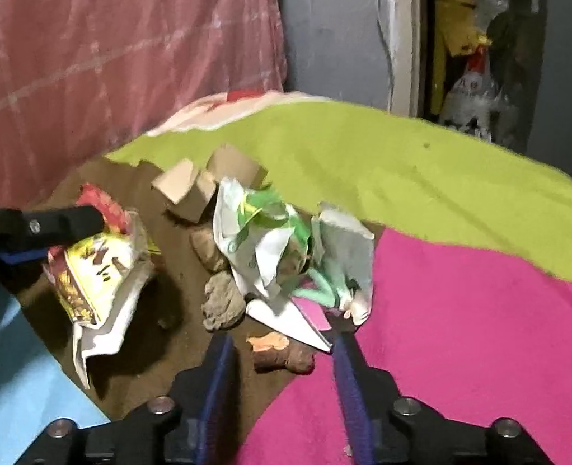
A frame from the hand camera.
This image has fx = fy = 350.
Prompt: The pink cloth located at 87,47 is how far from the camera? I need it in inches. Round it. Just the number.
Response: 11

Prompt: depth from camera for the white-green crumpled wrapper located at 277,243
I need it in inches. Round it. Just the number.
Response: 5

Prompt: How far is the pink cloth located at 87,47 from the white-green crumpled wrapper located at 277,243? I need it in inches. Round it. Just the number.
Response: 12

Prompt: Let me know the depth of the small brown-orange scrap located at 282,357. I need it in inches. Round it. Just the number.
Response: 5

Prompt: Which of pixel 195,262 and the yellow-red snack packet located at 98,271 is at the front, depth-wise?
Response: yellow-red snack packet located at 98,271

